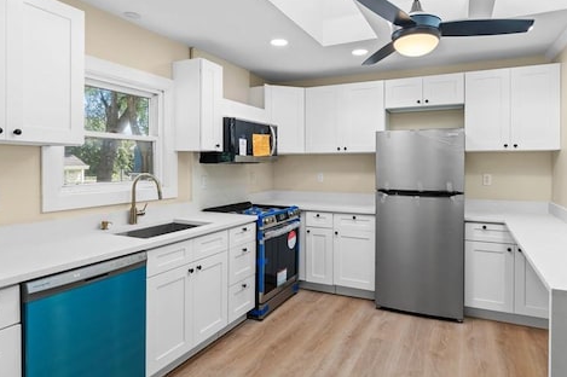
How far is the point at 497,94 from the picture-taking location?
326 cm

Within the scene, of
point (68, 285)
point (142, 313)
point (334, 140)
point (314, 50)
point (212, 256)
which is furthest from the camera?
point (334, 140)

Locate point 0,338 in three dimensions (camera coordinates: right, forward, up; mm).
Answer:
(-1128, 1551, -599)

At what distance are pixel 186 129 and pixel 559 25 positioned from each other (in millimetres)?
3039

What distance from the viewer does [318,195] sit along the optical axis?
14.7ft

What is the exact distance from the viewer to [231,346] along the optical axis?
283 centimetres

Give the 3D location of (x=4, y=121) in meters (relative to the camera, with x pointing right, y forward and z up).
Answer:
(-1.33, 1.80, 0.33)

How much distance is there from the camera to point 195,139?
3056 millimetres

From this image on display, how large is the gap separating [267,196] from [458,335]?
257 cm

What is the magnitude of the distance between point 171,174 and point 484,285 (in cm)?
291

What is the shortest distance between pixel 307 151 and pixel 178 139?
158 centimetres

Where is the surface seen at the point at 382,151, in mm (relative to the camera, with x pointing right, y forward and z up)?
(960, 3424, 359)

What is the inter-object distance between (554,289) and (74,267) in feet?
6.82

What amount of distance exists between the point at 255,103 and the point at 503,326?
129 inches

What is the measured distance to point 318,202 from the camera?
4.41 m

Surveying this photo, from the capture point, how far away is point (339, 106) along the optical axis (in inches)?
157

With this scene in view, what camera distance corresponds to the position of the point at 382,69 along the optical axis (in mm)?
3915

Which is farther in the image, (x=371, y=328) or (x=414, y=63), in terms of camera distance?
(x=414, y=63)

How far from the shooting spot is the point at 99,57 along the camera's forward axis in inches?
99.5

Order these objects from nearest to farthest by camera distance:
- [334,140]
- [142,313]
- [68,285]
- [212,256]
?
1. [68,285]
2. [142,313]
3. [212,256]
4. [334,140]

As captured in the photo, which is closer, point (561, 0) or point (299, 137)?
point (561, 0)

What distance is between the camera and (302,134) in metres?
4.19
